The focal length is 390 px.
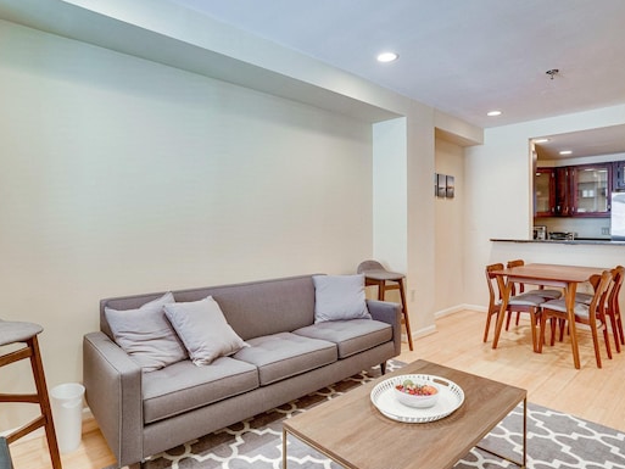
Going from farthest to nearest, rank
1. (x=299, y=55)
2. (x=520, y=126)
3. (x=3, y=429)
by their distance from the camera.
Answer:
(x=520, y=126) > (x=299, y=55) > (x=3, y=429)

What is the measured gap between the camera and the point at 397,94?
4.11m

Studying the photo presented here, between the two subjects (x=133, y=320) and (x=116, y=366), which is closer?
(x=116, y=366)

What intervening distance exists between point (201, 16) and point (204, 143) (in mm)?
885

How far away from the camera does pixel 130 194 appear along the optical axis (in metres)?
2.67

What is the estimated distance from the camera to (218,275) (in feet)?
10.4

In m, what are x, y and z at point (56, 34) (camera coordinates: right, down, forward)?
(-1.58, -1.23, 2.35)

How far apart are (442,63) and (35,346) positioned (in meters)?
3.55

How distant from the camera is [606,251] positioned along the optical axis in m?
4.70

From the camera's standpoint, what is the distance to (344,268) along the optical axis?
13.9 feet

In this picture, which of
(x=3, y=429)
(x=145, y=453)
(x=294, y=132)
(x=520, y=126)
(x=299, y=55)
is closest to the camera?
(x=145, y=453)

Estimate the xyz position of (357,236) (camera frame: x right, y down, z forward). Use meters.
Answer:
(0.50, 0.03, 4.38)

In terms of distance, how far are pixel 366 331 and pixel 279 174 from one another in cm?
159

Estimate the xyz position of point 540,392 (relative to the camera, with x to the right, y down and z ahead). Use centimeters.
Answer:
(176, 122, 307)

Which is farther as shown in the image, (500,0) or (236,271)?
(236,271)

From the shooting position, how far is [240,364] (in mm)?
2356

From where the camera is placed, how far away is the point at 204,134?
3.04 m

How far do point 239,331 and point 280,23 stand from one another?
2.24m

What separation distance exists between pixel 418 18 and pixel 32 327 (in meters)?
2.93

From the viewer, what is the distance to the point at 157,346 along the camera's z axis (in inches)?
91.5

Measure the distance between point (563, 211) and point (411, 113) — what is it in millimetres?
4093

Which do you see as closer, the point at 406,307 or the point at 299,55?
the point at 299,55

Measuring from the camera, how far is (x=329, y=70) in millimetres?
3400
